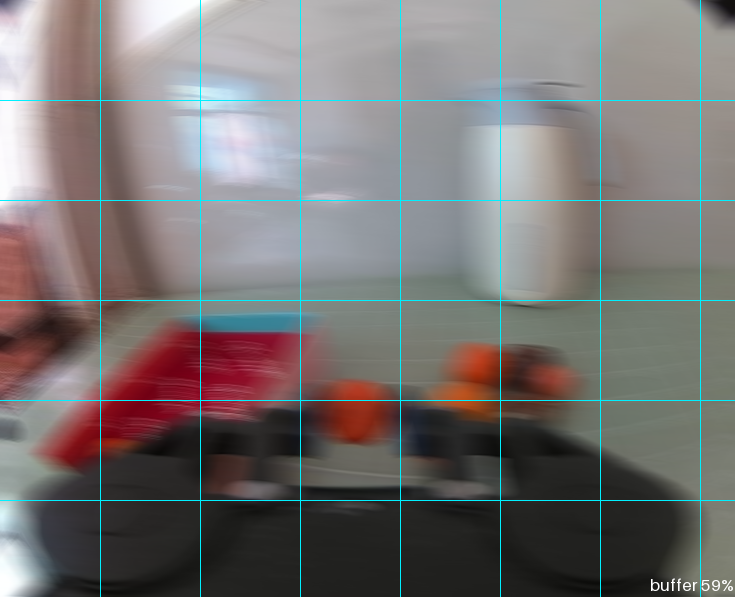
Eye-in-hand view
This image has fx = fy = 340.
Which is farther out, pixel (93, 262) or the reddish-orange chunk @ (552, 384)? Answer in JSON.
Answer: {"result": "pixel (93, 262)"}
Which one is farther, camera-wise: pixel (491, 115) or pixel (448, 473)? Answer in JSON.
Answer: {"result": "pixel (491, 115)"}
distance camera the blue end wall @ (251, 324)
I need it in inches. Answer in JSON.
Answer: {"result_in": 13.6}
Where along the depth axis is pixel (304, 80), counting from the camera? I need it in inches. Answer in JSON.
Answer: {"result_in": 17.1}
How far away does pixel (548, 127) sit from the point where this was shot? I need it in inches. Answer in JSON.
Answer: {"result_in": 11.4}
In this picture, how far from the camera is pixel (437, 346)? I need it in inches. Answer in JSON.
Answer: {"result_in": 13.5}
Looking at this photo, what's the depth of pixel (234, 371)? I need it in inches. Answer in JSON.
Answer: {"result_in": 13.8}
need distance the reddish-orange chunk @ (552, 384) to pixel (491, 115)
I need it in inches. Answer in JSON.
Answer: {"result_in": 11.3}
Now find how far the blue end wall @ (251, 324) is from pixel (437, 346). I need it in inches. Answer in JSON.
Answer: {"result_in": 7.7}
